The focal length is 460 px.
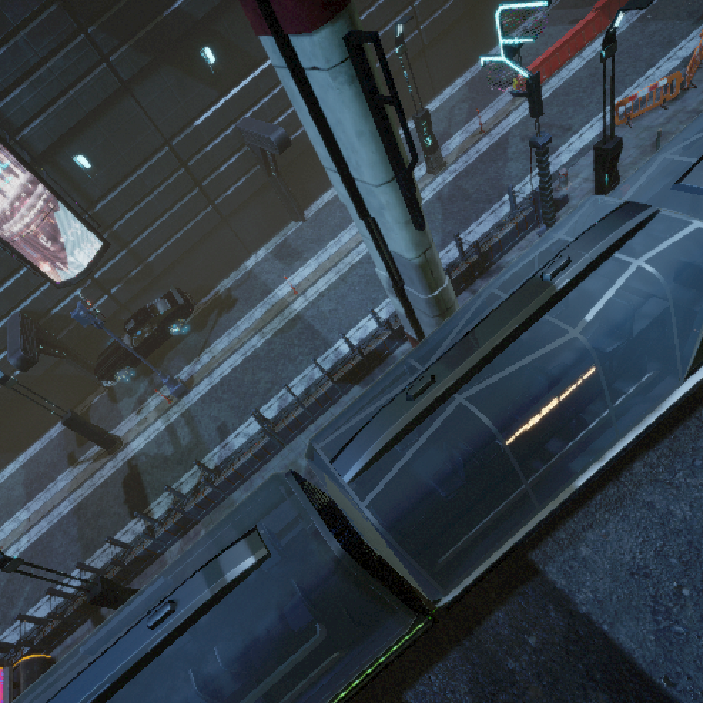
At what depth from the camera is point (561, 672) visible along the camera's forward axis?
9.23 m

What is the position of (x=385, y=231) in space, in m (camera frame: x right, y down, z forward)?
(0.65, -2.42, 9.62)

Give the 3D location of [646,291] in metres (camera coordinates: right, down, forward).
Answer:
(5.63, -1.11, 9.46)

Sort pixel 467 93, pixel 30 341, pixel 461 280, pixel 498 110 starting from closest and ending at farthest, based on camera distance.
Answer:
pixel 461 280 < pixel 30 341 < pixel 498 110 < pixel 467 93

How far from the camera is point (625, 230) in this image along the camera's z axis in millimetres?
7464

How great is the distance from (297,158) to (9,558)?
1873 cm

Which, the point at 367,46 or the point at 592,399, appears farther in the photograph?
the point at 592,399

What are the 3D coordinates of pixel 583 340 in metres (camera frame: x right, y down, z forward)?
(3.30, -0.13, 6.91)

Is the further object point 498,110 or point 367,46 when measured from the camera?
point 498,110

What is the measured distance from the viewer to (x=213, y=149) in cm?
1890

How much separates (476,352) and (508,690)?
24.6ft

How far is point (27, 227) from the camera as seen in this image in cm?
1659

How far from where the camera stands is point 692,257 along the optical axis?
953 centimetres

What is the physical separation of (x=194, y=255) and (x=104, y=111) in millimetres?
6300

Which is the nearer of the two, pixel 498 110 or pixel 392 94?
pixel 392 94

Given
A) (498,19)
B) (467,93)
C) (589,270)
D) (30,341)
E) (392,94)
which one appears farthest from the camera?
(467,93)

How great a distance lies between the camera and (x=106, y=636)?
24.3 feet

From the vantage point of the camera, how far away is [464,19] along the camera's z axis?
22.8 metres

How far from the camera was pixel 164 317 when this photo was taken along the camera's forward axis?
61.5 feet

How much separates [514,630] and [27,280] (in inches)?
786

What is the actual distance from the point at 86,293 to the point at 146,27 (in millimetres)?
9941

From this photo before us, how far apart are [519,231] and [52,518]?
19.9 meters

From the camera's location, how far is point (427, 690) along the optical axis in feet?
32.1
